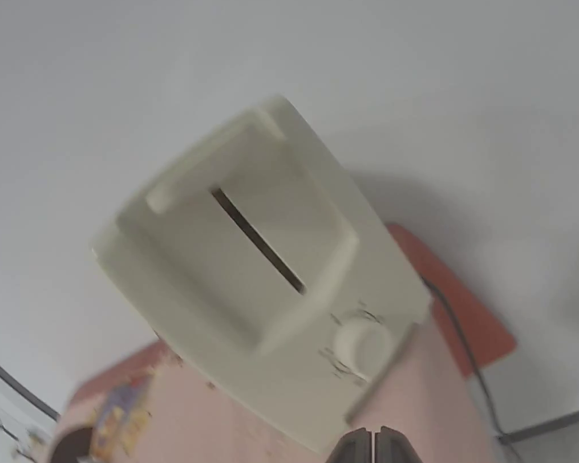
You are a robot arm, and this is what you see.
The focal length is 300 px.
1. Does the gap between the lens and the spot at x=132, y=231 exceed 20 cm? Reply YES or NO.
NO
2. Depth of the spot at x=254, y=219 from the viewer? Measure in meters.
0.135
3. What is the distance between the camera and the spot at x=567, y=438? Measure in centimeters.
41.2
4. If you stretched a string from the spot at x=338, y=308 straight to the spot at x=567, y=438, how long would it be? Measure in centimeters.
86.3
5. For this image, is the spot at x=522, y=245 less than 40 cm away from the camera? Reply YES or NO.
YES
